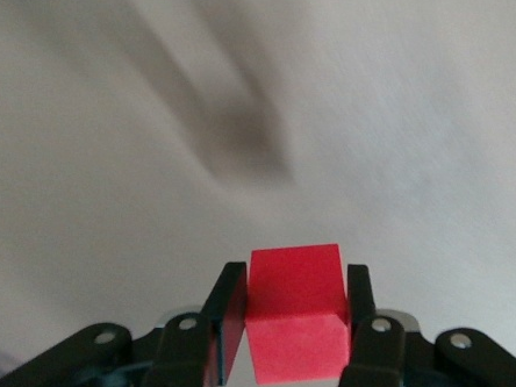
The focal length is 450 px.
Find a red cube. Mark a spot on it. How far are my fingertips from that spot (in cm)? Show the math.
Where the fingertips would meet: at (296, 308), depth ≈ 16.4 cm
Red cube: at (294, 312), depth ≈ 14.8 cm
Ahead = object depth − fingertip depth = 14.8 − 16.4 = -1.6 cm
Right of the fingertips ≈ 0.1 cm
Down from the fingertips ≈ -0.5 cm
Total distance = √(ahead² + right² + down²) = √((-1.6)² + 0.1² + (-0.5)²) = 1.7 cm
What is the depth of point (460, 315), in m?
0.296
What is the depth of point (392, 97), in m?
0.216
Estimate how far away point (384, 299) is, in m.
0.282
